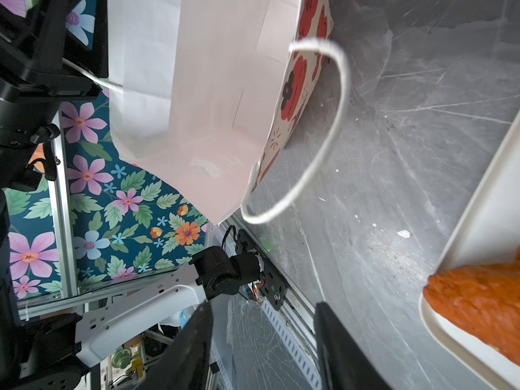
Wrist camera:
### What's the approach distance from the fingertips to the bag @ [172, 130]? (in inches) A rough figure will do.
Still 7 in.

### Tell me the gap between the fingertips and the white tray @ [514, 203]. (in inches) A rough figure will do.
10 in in a straight line.

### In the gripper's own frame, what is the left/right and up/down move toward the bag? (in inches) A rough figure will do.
Shift 4 in to the left and 1 in up.

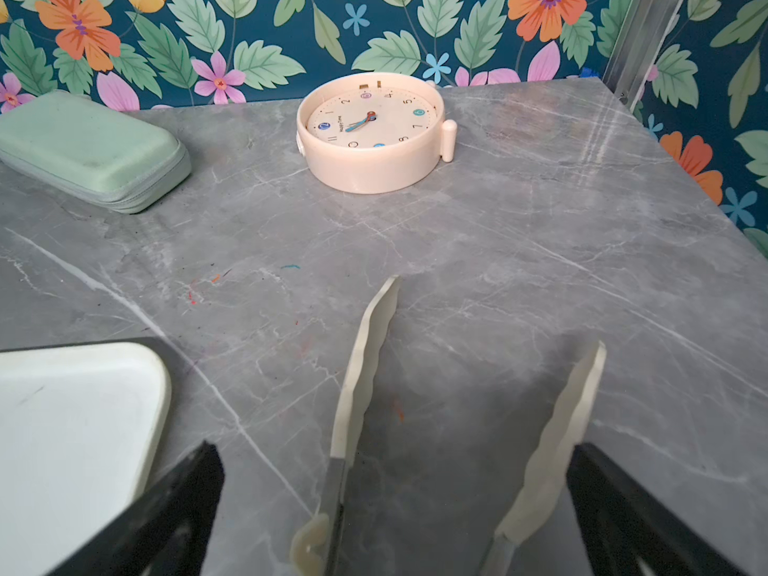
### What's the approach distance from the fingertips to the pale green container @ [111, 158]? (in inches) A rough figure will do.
Still 8 in.

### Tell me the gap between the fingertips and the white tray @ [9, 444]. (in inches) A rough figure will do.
8 in in a straight line.

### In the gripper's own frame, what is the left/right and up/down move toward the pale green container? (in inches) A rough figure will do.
Shift 8 in to the left and 1 in up.

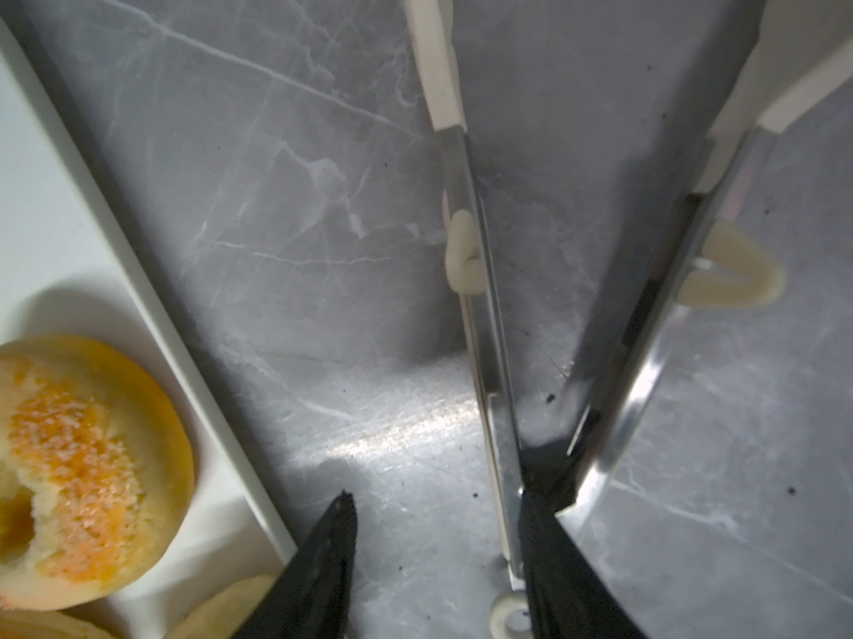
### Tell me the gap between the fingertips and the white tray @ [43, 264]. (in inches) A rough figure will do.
6 in in a straight line.

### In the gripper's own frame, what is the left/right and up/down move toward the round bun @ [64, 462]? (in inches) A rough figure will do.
Shift 4 in to the left and 0 in up.

